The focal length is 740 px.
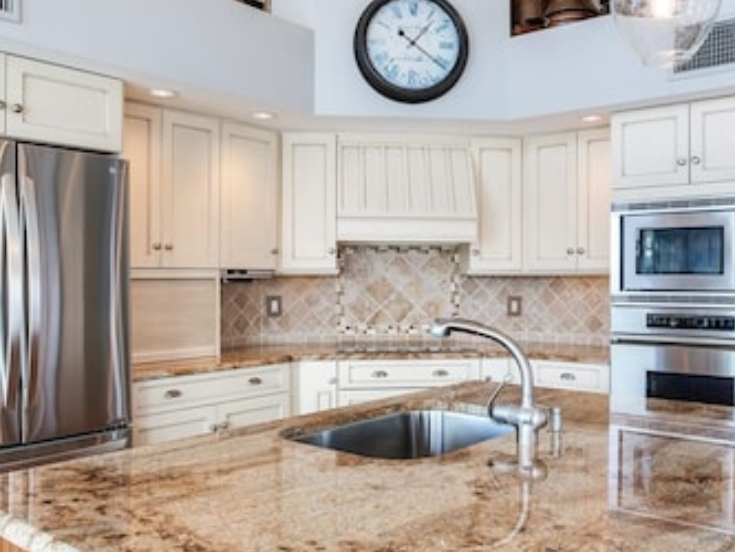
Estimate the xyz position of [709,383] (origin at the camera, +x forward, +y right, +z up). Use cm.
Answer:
(341, 161, -50)

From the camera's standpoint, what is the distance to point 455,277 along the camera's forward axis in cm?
479

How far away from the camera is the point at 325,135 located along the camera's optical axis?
14.0 feet

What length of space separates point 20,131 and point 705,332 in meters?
3.03

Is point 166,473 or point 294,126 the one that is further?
point 294,126

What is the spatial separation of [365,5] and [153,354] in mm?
2089

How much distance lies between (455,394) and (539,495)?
1132 millimetres

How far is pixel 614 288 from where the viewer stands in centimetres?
371

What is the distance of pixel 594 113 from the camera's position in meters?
3.77

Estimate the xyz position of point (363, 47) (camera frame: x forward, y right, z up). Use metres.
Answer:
(3.86, -0.02, 1.18)

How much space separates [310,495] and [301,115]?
2.82 meters

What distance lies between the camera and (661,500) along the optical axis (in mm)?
1318

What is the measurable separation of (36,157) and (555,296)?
3060mm

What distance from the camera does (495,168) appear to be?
14.4 ft

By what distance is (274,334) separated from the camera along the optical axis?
4.59 meters

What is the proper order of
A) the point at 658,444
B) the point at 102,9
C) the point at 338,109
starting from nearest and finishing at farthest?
the point at 658,444 → the point at 102,9 → the point at 338,109

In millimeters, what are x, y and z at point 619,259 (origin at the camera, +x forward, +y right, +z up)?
(3697, 1275, 83)

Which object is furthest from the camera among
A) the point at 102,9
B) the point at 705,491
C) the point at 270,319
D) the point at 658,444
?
the point at 270,319

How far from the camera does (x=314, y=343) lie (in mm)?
4585

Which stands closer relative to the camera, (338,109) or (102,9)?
(102,9)

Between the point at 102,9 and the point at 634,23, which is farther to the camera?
the point at 102,9

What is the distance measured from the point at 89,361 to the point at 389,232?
1867 mm

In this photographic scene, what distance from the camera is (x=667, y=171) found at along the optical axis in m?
3.53
